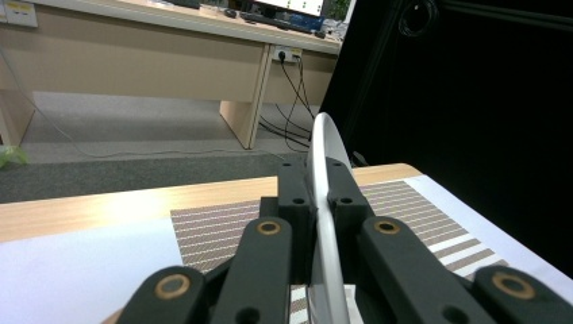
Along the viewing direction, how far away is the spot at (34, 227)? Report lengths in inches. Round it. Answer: around 13 inches
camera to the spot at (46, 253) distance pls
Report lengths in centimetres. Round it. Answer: around 29 centimetres
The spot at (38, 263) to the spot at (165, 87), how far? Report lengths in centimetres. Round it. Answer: around 136 centimetres
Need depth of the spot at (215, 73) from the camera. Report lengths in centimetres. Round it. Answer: around 156 centimetres
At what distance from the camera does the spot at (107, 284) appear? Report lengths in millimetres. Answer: around 274 millimetres
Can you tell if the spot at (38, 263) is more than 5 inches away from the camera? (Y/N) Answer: Y
